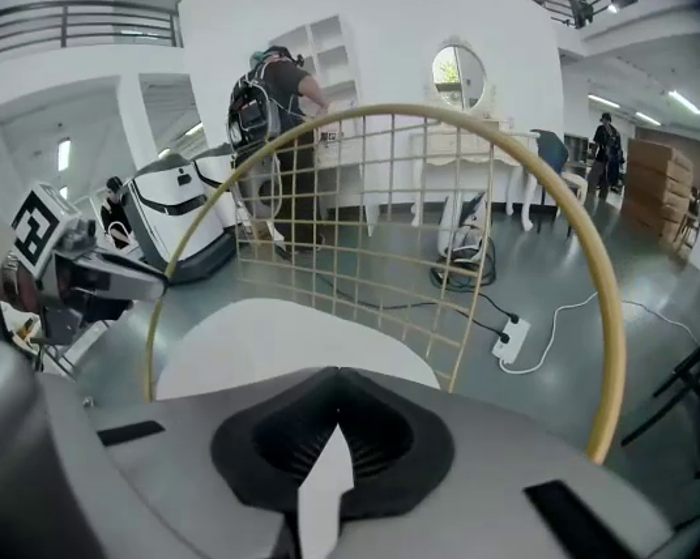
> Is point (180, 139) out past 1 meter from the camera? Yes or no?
yes
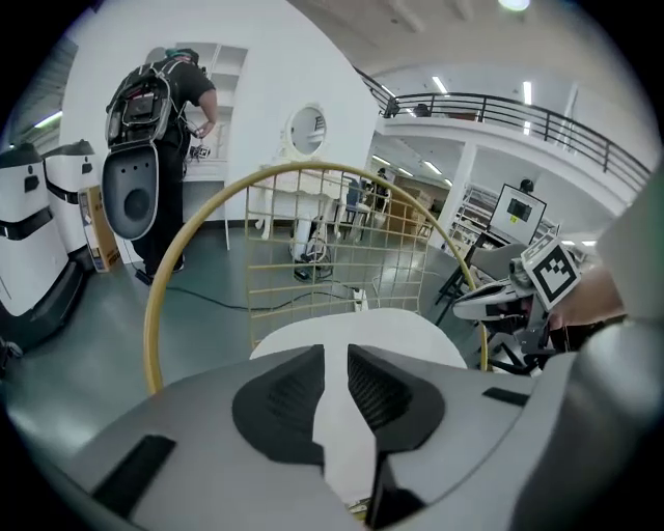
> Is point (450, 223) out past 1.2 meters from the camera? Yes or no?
yes
